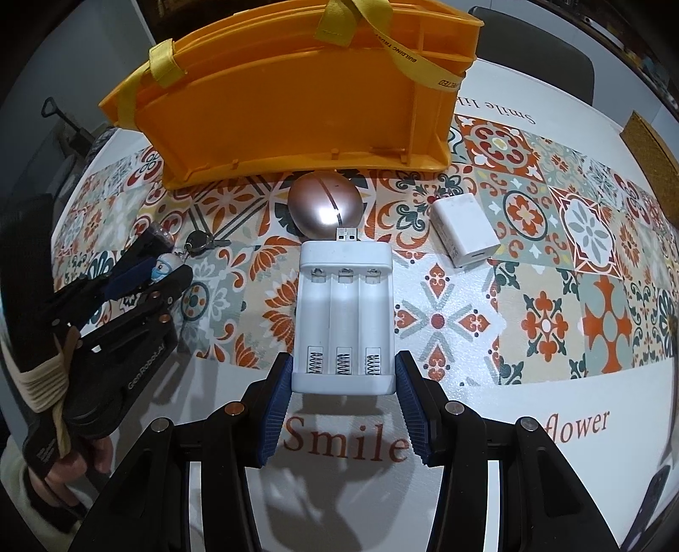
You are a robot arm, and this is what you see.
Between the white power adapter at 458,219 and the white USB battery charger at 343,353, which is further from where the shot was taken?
white power adapter

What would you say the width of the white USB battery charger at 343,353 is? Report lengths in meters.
0.047

